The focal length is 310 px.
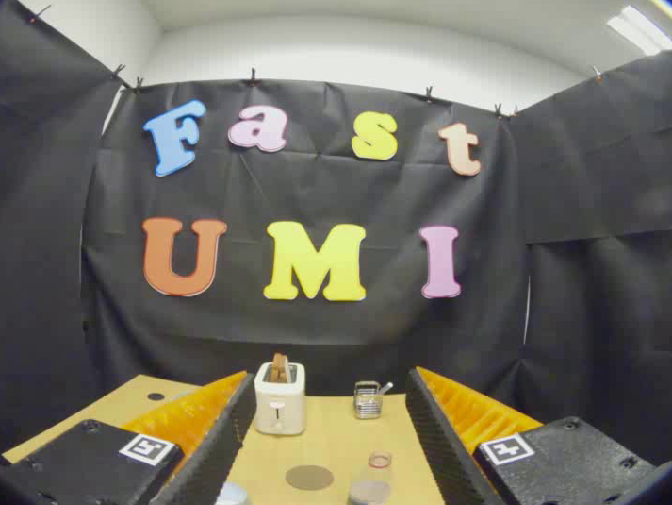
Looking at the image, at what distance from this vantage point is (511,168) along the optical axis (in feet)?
3.867

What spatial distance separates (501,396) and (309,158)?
4.527 feet

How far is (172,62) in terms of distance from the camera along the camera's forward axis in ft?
3.621

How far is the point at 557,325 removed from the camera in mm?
944

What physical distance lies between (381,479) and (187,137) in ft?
4.504

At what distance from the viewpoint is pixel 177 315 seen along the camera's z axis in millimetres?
943

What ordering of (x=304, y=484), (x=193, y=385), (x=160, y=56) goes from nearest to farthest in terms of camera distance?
(x=304, y=484)
(x=193, y=385)
(x=160, y=56)

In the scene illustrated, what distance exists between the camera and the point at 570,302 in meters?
0.904

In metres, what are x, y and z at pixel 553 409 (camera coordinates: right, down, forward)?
(0.874, 0.709, 0.840)

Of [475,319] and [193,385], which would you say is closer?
[193,385]

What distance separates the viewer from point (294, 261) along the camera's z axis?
1.028 meters

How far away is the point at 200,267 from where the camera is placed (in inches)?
38.68

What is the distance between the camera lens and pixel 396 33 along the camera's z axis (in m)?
1.226

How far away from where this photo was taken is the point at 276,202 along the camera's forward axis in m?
1.053

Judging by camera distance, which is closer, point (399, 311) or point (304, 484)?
point (304, 484)

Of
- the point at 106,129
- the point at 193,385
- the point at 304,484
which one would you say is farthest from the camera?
the point at 106,129

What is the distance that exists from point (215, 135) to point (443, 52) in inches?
50.76

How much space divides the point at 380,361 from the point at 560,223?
36.26 inches

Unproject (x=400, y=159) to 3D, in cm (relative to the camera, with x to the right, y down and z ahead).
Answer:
(25.0, -41.3, 113.8)

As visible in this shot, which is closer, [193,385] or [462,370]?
[193,385]

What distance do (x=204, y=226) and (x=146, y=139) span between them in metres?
0.533

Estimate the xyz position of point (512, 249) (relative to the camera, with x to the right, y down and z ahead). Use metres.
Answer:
(0.723, -0.016, 1.124)

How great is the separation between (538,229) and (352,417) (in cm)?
106.6
